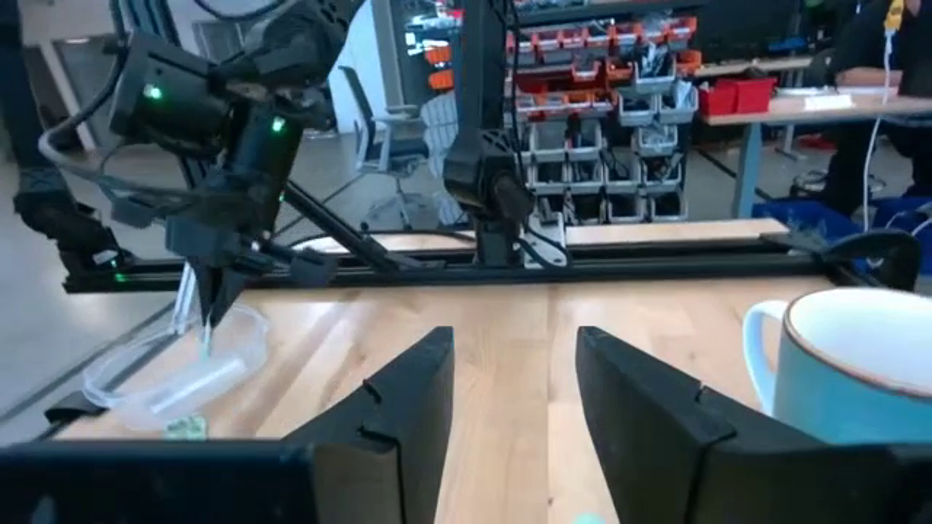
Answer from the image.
Up or down from the gripper's aim in the wrist cam: how far to the mug? Give it in centimeters. A rough figure will do.
down by 7 centimetres

L/R offset to the mug from the tips? Give it in centimeters. A rough figure will do.
right by 16 centimetres

Along the approach direction, how far must the gripper still advance to reach the mug? Give it in centimeters. A rough figure will do.
8 centimetres

